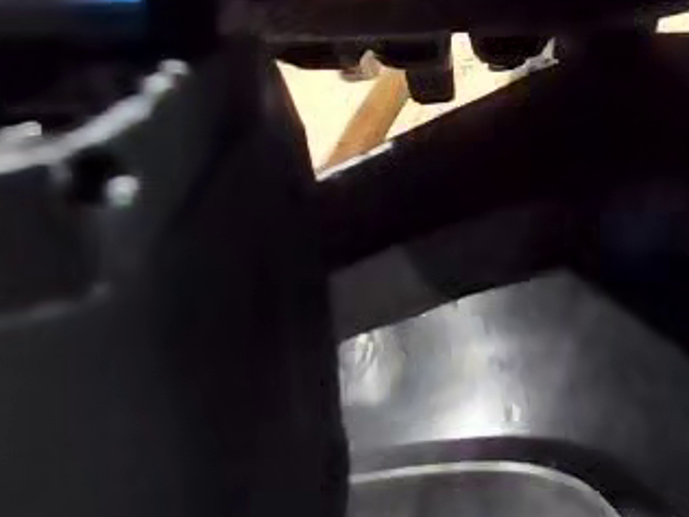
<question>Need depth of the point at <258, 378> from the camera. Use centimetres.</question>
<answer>6.4 cm.</answer>
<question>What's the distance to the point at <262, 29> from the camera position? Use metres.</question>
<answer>0.064 m.</answer>
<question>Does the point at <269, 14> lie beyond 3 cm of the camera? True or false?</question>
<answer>True.</answer>
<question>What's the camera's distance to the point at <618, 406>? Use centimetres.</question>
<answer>11.3 cm.</answer>
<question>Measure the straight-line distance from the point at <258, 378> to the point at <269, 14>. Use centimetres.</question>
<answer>3.5 cm.</answer>
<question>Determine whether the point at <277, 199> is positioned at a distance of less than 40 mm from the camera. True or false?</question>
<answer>False.</answer>
